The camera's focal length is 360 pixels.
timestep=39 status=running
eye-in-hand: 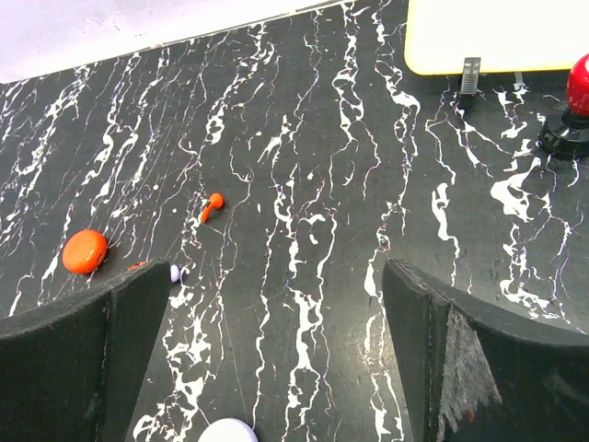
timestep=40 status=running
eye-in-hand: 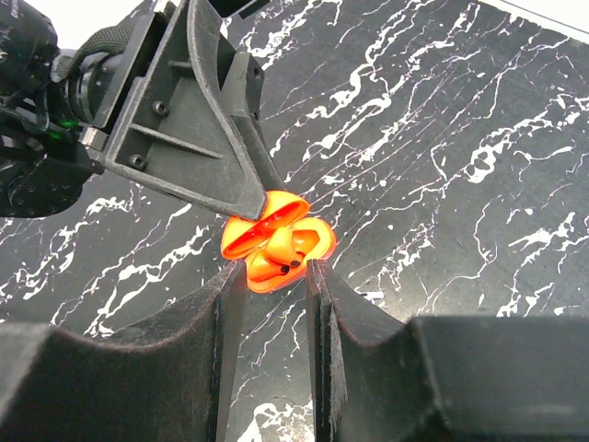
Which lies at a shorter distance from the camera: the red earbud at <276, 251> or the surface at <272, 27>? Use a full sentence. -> From the camera's viewpoint, the closer of the red earbud at <276, 251> and the surface at <272, 27> is the red earbud at <276, 251>.
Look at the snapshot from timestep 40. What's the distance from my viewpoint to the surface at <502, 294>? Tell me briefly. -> The depth of the surface at <502, 294> is 314 millimeters.
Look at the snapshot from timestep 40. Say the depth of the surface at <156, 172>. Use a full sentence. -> The camera sees the surface at <156, 172> at a depth of 181 millimeters.
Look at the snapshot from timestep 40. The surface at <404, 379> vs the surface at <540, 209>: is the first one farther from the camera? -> no
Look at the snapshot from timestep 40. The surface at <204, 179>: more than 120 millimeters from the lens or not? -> yes
